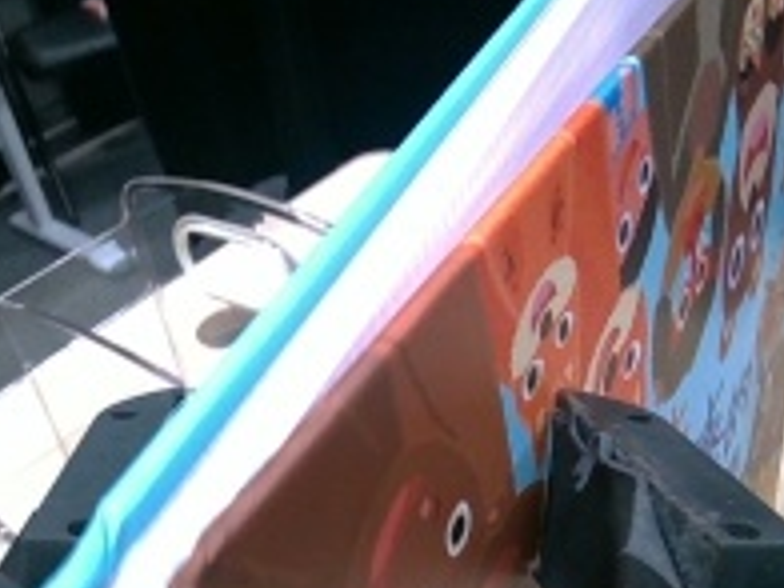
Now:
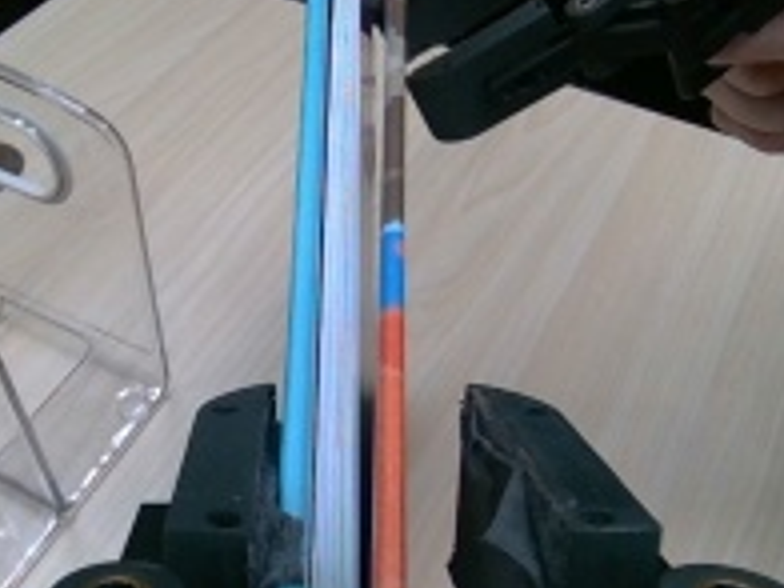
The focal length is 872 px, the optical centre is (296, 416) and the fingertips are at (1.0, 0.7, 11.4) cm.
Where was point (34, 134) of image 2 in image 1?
[277, 252]
